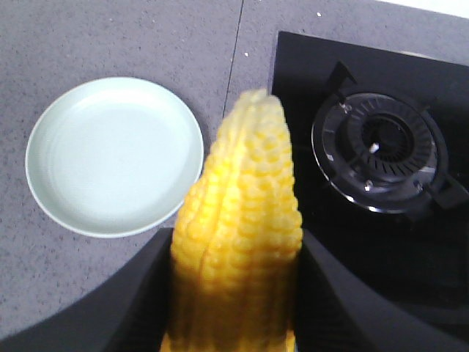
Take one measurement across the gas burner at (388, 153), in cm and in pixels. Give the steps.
True span ≈ 17.0 cm
Edges: (312, 140), (447, 163)
Span in the image = √((447 - 312)² + (163 - 140)²) = 137 px
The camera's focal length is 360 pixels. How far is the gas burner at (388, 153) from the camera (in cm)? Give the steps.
Depth = focal length · true span / span in the image = 360 · 17.0 / 137 = 44.7 cm
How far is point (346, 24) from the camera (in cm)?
56.2
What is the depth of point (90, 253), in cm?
38.4
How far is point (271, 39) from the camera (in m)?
0.533
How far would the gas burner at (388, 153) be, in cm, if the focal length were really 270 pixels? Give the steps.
Depth = focal length · true span / span in the image = 270 · 17.0 / 137 = 33.5 cm
